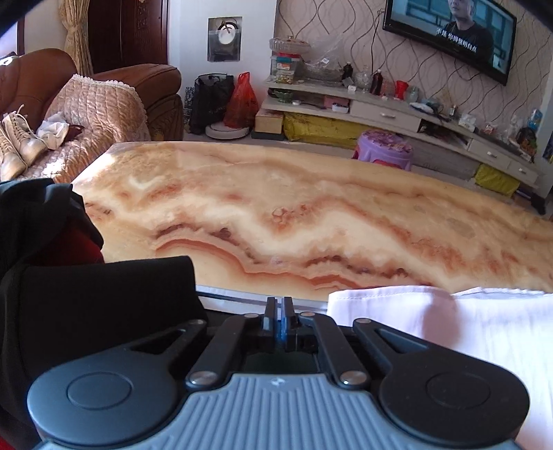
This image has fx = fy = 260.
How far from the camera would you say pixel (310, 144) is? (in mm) Pixel (310, 144) sits 1530 mm from the camera.
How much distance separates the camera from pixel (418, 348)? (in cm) In this image, the depth of pixel (418, 348) is roughly 7.2 cm.
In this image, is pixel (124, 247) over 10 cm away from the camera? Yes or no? Yes.
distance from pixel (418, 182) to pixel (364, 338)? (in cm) The distance from pixel (418, 182) to pixel (364, 338) is 38.5 cm.
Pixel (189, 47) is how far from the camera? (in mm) Looking through the camera, pixel (189, 47) is about 1387 mm away.
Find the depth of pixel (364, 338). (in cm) Pixel (364, 338) appears at a camera distance of 8.1 cm.
